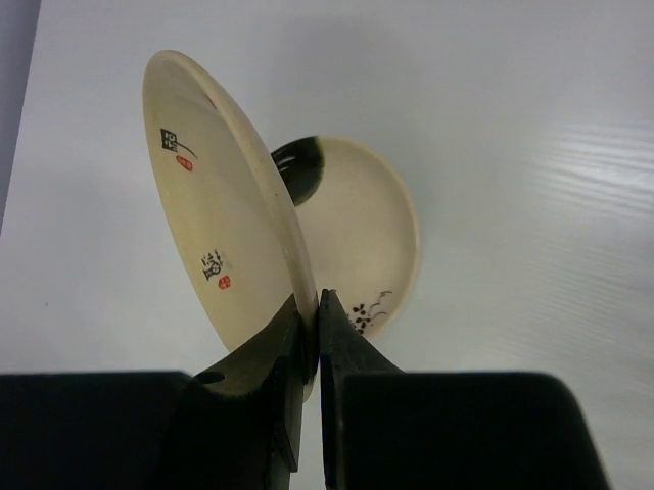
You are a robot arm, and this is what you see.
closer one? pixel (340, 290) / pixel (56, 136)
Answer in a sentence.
Pixel (340, 290) is the nearer one.

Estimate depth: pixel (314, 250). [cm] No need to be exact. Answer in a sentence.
It's 30 cm away.

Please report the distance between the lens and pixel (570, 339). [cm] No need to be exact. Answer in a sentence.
That's 24 cm.

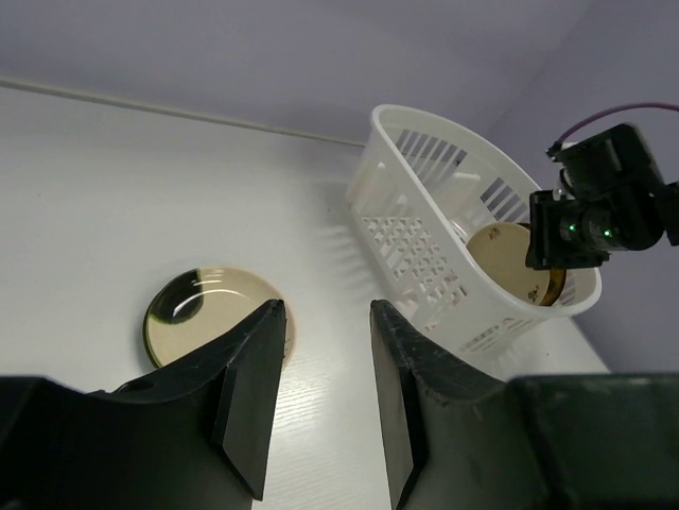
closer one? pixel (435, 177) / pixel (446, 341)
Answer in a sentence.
Pixel (446, 341) is the nearer one.

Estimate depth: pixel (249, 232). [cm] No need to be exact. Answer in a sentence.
It's 56 cm away.

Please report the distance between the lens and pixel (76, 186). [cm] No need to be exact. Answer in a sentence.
That's 48 cm.

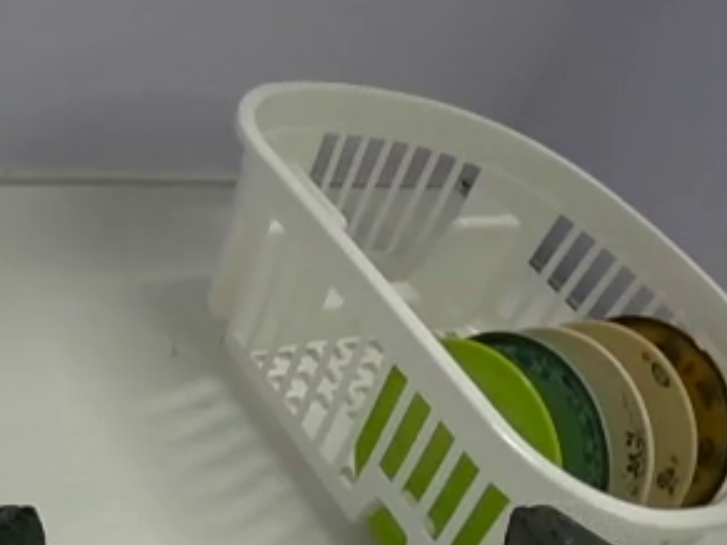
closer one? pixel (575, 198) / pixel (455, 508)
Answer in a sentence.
Pixel (455, 508) is the nearer one.

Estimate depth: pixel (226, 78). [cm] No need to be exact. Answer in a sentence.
It's 84 cm away.

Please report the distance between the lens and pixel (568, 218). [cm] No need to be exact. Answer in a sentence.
That's 79 cm.

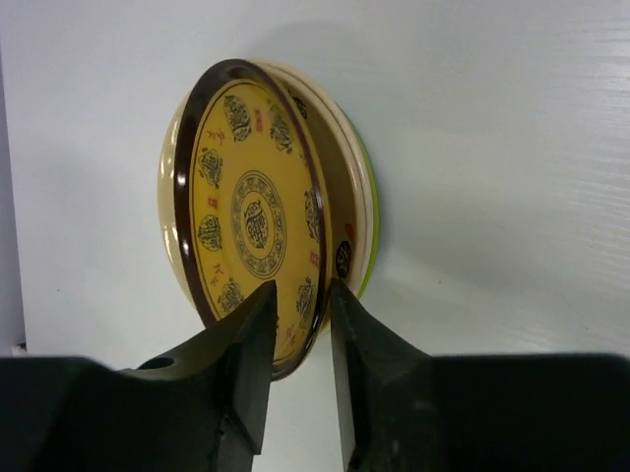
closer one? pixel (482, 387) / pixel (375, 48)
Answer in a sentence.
Pixel (482, 387) is the nearer one.

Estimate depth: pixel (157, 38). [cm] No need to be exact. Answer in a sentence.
It's 27 cm away.

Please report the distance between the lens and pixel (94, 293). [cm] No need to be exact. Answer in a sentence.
That's 38 cm.

